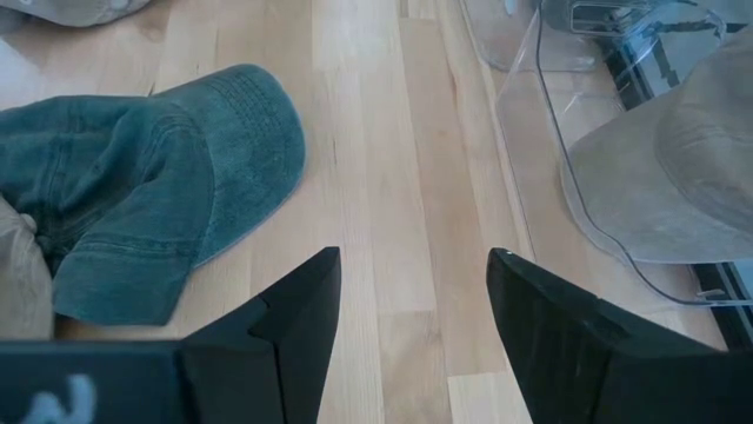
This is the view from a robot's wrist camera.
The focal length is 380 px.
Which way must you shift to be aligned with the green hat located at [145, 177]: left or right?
left
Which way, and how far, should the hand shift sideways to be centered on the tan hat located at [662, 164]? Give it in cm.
20.8cm to the right
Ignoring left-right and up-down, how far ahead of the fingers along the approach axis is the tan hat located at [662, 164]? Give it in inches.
7.4in
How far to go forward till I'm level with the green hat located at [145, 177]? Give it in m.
0.171m
